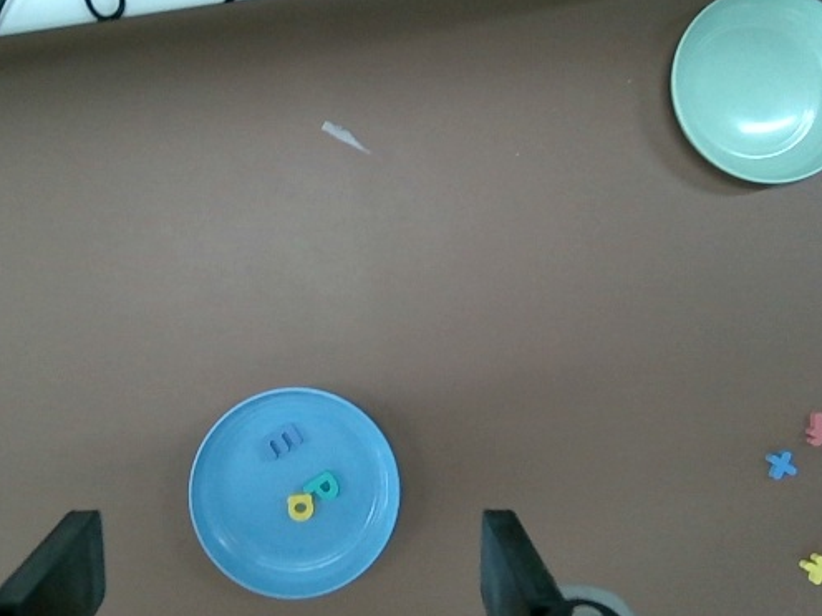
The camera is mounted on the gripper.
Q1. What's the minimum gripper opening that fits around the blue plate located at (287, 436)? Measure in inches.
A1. It's about 7.7 in across.

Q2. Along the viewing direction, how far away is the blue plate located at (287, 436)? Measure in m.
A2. The camera is 0.622 m from the blue plate located at (287, 436).

